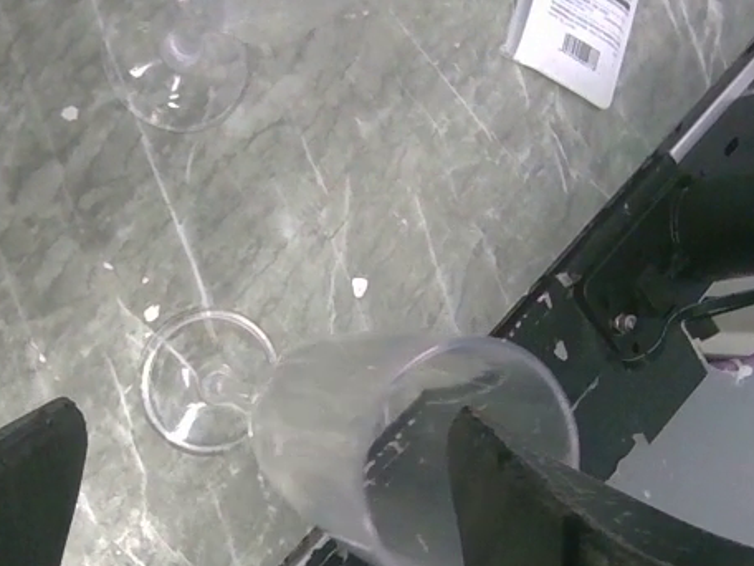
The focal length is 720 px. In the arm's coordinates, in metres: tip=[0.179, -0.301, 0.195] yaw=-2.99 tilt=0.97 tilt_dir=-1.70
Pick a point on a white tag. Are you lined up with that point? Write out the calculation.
White tag: pixel (571, 25)
Spot straight below the gripper: (125, 377)
Gap right in the image ≈ 0.246 m
Gap up in the image ≈ 0.201 m
Image right, in the arm's axes = (cos(yaw), sin(yaw)) = (cos(-2.99), sin(-2.99)) = (-0.989, -0.151)
Image up, in the arm's axes = (-sin(yaw), cos(yaw)) = (0.151, -0.989)
Move = gap right × image right + gap up × image up = 0.246 × (-0.989, -0.151) + 0.201 × (0.151, -0.989) = (-0.213, -0.236) m
Goal = tip + move = (0.179, -0.301) + (-0.213, -0.236) = (-0.034, -0.537) m
Distance to move = √((-0.213)² + (-0.236)²) = 0.318 m
Lined up (within 0.02 m)? 0.318 ≥ 0.02, so no
